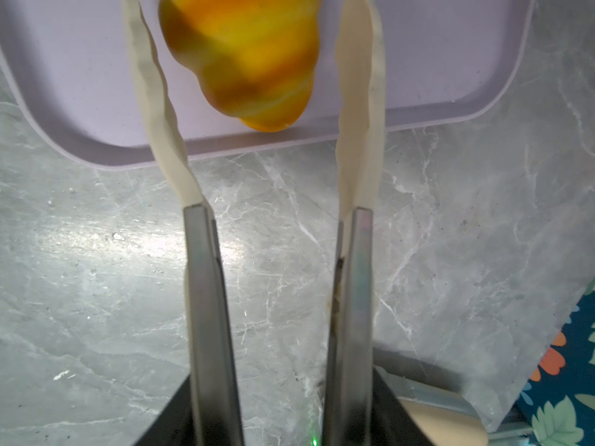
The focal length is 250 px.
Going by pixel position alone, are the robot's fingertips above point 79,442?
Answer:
Yes.
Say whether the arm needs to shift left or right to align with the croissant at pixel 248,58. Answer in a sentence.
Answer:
To center on the croissant at pixel 248,58, the arm must translate left.
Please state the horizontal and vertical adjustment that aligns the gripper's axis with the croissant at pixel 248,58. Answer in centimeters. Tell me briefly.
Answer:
Move 1.2 centimeters to the left and 9.5 centimeters up.
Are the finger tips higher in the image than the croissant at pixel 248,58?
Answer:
No.
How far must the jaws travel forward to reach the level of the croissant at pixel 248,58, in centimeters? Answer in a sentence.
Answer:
Only counting the approach direction, the croissant at pixel 248,58 is forward of the fingertip plane by 4.9 centimeters.
